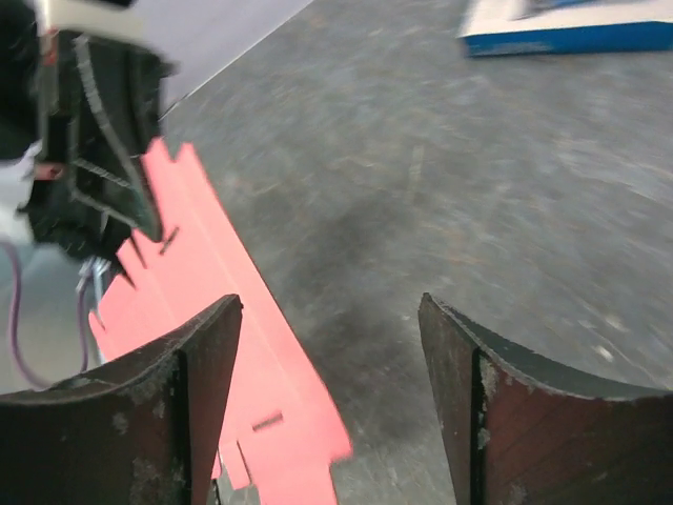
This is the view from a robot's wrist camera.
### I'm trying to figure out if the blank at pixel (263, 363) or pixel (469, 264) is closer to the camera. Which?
The blank at pixel (263, 363).

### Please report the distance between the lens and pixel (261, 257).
46.8 centimetres.

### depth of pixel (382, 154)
45.2 centimetres.

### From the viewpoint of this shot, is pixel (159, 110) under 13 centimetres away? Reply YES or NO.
NO.

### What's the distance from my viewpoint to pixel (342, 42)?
55.1 centimetres.

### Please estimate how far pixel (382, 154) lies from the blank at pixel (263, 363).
30.3 centimetres.

